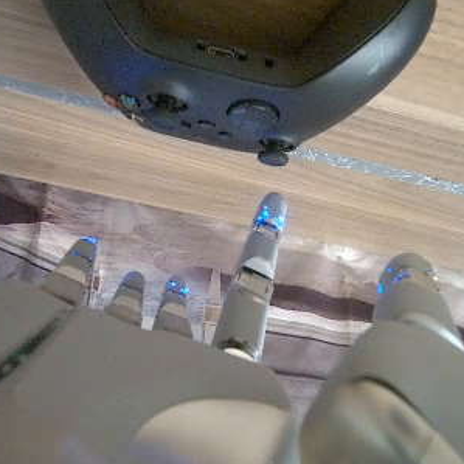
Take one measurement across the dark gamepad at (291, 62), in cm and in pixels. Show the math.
Real size ≈ 13.4 cm
Edges: (78, 62), (407, 62)
Size in pixels = 407 - 78 = 329 px
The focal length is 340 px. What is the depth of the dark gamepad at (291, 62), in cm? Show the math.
Distance = focal length × real size / size in pixels = 340 × 13.4 / 329 = 13.8 cm
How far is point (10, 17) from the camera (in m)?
0.198
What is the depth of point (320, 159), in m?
0.296
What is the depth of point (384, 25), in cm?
12.4
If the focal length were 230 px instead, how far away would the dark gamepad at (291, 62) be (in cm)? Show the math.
Distance = focal length × real size / size in pixels = 230 × 13.4 / 329 = 9.4 cm
